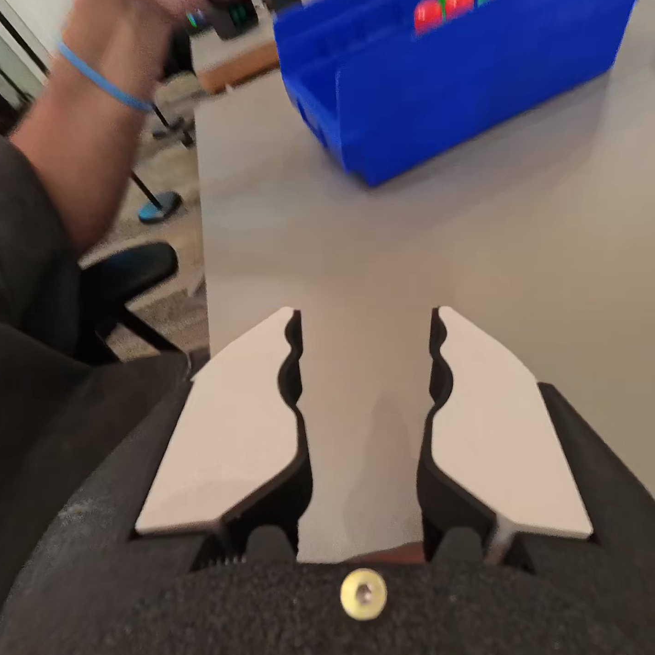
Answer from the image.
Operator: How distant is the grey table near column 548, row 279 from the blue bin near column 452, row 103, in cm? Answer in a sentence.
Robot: From the blue bin near column 452, row 103 to the grey table near column 548, row 279 it is 18.5 centimetres.
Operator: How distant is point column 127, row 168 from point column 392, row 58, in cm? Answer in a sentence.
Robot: From point column 392, row 58 to point column 127, row 168 it is 27.6 centimetres.
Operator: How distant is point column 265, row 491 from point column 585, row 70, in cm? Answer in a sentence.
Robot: From point column 585, row 70 to point column 265, row 491 it is 45.3 centimetres.
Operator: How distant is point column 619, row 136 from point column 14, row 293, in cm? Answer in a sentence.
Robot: From point column 14, row 293 to point column 619, row 136 it is 51.6 centimetres.
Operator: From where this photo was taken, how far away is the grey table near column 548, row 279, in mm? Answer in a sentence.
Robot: The camera is separated from the grey table near column 548, row 279 by 233 millimetres.
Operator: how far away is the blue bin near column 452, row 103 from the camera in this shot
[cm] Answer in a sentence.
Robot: Along the camera's viewing axis, the blue bin near column 452, row 103 is 31.5 centimetres out.
